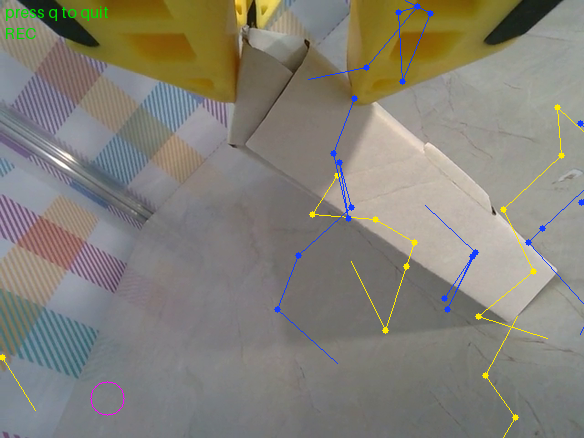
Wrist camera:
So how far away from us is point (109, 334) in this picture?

500 millimeters

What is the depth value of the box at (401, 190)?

107 millimeters

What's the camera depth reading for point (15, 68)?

688 millimeters

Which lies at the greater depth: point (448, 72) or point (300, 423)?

point (448, 72)

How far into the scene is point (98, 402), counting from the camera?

384 millimeters

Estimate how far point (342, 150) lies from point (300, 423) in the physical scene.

152 millimeters

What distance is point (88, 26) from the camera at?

58 millimeters

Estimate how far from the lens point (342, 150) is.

97 millimeters

